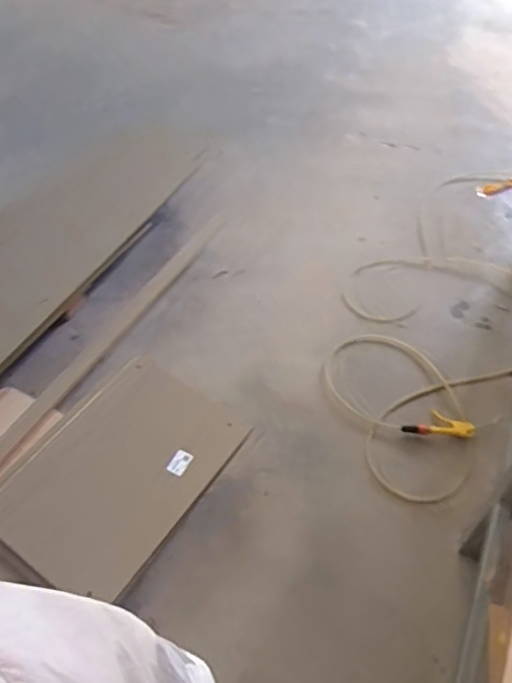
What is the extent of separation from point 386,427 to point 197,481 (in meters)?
0.582

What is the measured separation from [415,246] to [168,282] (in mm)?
888

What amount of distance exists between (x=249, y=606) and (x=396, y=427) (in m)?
0.619

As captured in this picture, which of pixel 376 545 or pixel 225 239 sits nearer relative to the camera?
pixel 376 545

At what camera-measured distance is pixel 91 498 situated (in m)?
1.361

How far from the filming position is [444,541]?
4.910 ft

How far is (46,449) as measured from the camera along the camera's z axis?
140.9cm

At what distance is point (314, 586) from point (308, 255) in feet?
3.515

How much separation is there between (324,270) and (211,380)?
56.4 cm

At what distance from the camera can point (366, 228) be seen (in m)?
2.187

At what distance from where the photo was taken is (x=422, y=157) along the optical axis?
2461 millimetres

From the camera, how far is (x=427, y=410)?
172.1 cm

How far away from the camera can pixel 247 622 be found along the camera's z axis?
4.546 ft

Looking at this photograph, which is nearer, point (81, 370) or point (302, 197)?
point (81, 370)

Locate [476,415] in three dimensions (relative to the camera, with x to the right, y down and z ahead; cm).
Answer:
(61.6, 20.6, 170.2)

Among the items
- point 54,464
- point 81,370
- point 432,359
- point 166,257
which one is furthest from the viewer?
point 166,257

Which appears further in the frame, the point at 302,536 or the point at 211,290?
the point at 211,290

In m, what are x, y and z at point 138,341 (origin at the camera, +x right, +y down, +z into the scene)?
(-0.361, 0.000, 1.816)

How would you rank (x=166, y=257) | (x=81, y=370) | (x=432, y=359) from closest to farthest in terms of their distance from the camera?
(x=81, y=370)
(x=432, y=359)
(x=166, y=257)

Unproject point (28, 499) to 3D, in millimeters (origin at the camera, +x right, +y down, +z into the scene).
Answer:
(-515, 357, 1347)

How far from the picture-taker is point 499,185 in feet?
7.639

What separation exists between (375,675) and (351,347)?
0.886 m

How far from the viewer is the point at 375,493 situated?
1.590 metres
